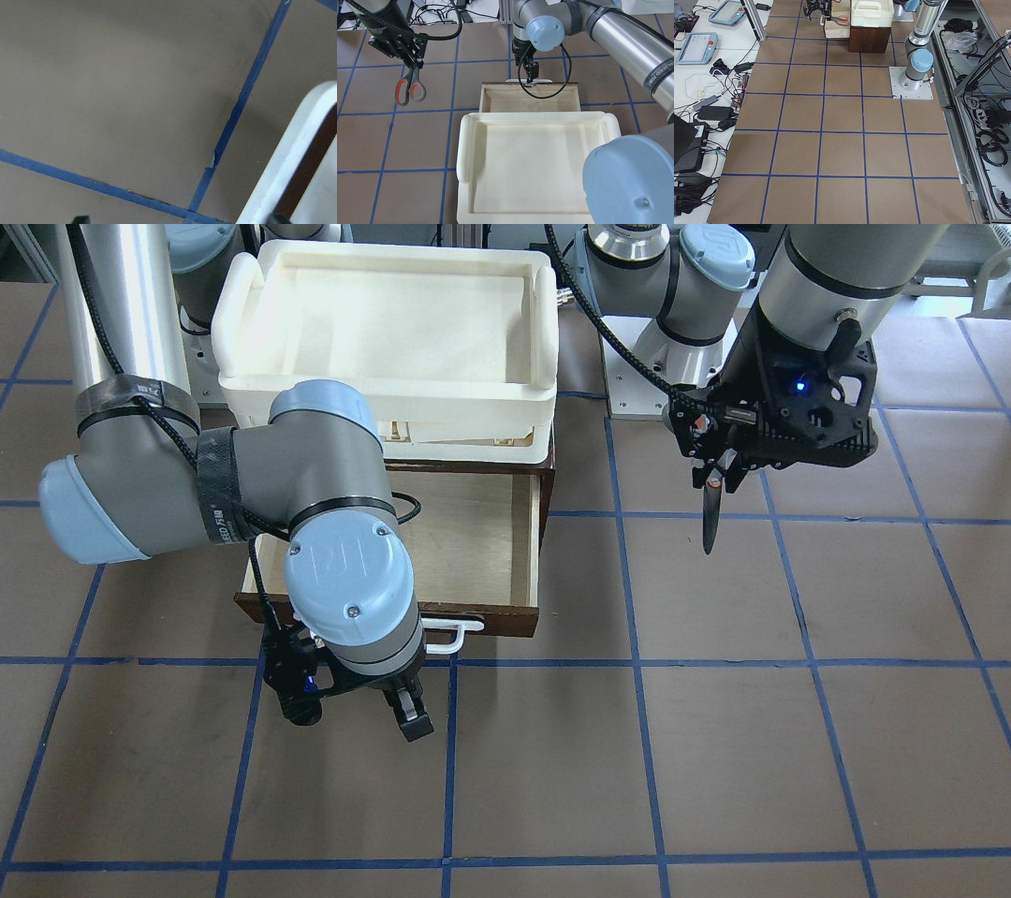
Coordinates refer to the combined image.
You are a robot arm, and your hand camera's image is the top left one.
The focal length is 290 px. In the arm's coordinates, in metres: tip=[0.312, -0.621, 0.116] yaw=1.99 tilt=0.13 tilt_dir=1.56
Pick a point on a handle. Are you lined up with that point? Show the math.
Handle: pixel (292, 171)
Where the gripper would land: (153, 157)
Error right in the picture ~ 0.052 m
Error up in the picture ~ 0.034 m, after correcting for the viewing angle (in raw pixels, the point is below the landing spot)
Picture right, in the arm's axes = (cos(yaw), sin(yaw)) = (cos(1.99), sin(1.99)) = (-0.407, 0.913)
Picture up, in the arm's axes = (-sin(yaw), cos(yaw)) = (-0.913, -0.407)
Move = error right * picture right + error up * picture up = 0.052 * (-0.407, 0.913) + 0.034 * (-0.913, -0.407) = (-0.052, 0.034) m
Target = tip + move = (0.312, -0.621) + (-0.052, 0.034) = (0.260, -0.587) m
Length of the move = sqrt((-0.052)**2 + 0.034**2) = 0.062 m
Lined up (within 0.02 m)? 0.062 >= 0.02, so no
